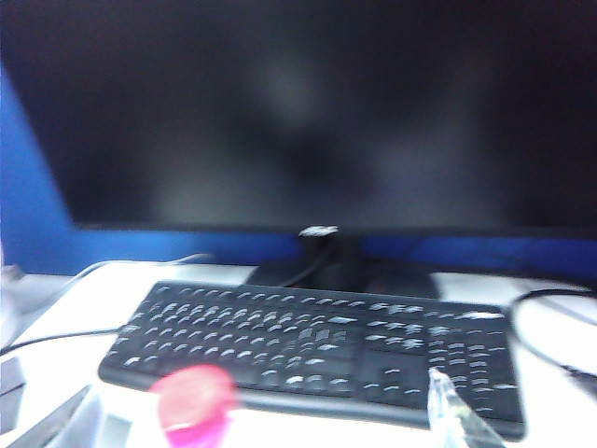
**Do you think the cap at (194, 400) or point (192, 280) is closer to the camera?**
Looks like the cap at (194, 400).

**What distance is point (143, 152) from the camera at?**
Looks like 44.7 cm.

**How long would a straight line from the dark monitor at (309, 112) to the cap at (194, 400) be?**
That's roughly 28.2 cm.

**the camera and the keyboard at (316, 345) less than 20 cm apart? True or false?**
false

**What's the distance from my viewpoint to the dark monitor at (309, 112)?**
Somewhere near 38.9 cm.

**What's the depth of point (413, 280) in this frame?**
I'd say 56.8 cm.

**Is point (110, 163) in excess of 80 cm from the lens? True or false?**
false

